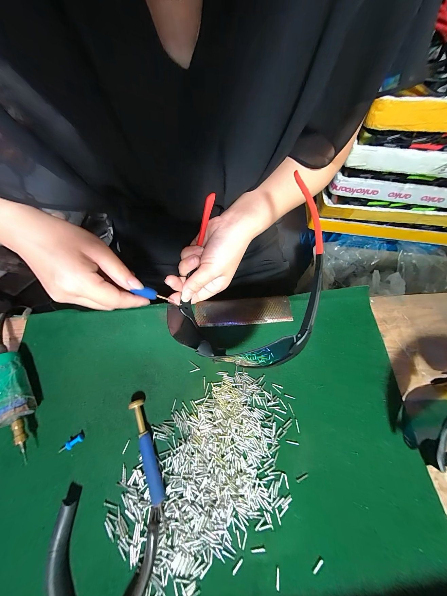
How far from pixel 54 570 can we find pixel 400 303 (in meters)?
0.431

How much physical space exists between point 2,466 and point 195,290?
246 millimetres

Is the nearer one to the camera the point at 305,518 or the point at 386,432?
the point at 305,518

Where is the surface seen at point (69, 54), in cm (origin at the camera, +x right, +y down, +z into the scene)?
(-13.4, -21.3, 17.2)

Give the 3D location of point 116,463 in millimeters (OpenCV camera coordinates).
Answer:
(-102, 157, 187)

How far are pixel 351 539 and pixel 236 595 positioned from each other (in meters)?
0.106

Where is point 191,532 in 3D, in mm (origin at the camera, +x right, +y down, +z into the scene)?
(-27, 202, 169)

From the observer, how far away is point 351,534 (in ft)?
0.570

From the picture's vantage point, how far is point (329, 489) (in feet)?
0.612

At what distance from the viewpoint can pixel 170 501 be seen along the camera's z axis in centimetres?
17.7

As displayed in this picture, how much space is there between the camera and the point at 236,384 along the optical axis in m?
0.216

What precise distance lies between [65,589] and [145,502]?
0.071m

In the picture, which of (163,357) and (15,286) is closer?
(163,357)

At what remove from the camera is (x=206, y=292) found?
247 millimetres

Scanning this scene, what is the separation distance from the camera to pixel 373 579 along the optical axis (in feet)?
0.540

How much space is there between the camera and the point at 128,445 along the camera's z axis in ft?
0.631

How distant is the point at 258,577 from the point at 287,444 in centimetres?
9.6

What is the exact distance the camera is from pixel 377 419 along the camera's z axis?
20.9 centimetres

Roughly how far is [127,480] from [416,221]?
3.170 ft

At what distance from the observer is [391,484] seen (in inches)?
7.29

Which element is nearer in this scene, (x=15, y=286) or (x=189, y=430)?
(x=189, y=430)
